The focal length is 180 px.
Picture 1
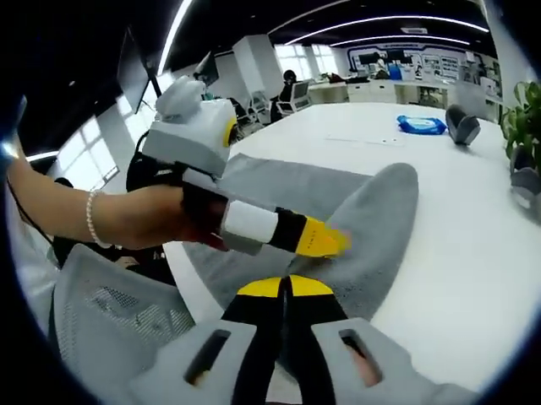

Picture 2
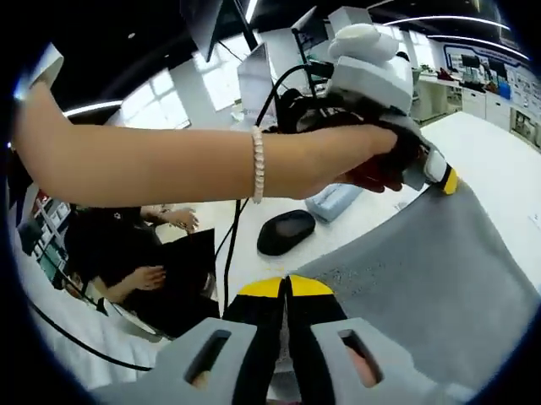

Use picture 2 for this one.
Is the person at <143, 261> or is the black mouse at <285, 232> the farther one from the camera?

The person

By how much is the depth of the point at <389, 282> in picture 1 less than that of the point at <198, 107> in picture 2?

340.7 centimeters

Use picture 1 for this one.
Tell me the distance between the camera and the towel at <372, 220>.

20.3 centimeters

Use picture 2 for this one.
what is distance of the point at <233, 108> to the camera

372.8 centimeters

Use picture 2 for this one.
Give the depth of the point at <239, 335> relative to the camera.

5.1 centimeters

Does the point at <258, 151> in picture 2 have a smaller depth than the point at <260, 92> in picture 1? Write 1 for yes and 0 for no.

1

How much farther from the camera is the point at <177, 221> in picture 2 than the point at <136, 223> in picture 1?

54.2 centimeters

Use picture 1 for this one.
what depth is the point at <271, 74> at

387.6 centimeters

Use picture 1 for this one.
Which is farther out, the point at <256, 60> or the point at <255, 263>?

The point at <256, 60>

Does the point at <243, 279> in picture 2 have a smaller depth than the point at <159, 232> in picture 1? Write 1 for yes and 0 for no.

0

